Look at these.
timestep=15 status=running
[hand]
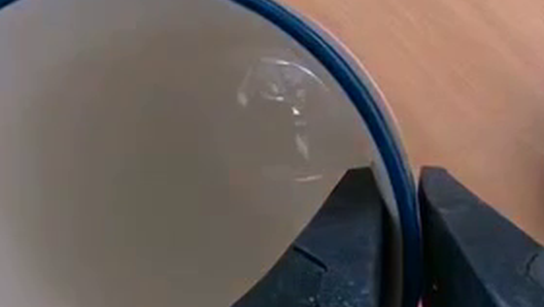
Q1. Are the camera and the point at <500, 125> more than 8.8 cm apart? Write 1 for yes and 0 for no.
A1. 1

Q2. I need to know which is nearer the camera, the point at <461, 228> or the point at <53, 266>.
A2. the point at <461, 228>

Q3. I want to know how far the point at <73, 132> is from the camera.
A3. approx. 10.3 cm

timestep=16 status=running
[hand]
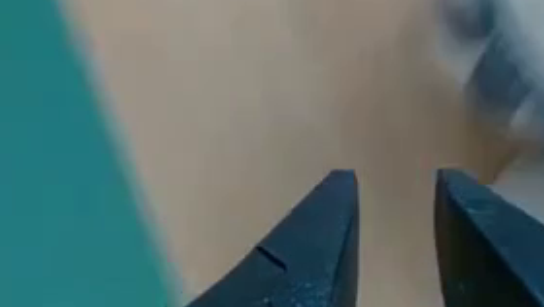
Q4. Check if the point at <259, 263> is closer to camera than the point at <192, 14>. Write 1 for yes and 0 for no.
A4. 1

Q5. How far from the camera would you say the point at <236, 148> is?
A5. approx. 25.1 cm

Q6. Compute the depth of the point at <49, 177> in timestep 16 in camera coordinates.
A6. approx. 40.1 cm

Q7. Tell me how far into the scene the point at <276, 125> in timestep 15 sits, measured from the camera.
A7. approx. 9.8 cm

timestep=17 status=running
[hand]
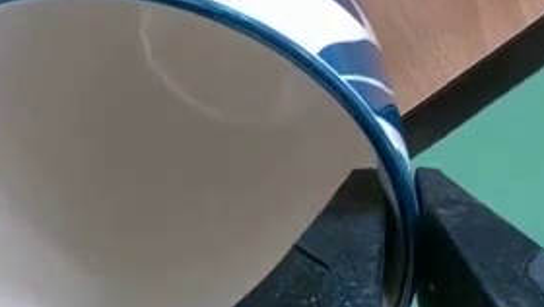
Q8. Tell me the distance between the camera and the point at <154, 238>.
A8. approx. 16.1 cm

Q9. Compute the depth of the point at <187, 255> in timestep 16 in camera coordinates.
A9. approx. 25.0 cm

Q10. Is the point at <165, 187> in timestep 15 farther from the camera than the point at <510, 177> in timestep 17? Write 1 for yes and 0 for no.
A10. 0

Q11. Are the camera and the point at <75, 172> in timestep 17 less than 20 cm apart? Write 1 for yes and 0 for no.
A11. 1

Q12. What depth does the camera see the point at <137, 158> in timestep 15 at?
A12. approx. 10.4 cm

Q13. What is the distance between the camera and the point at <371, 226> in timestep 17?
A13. approx. 8.1 cm

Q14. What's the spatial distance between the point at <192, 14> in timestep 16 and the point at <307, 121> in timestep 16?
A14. approx. 6.2 cm

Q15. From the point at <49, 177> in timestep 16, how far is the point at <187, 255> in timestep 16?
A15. approx. 18.3 cm

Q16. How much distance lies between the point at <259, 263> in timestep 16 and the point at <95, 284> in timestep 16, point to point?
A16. approx. 34.7 cm

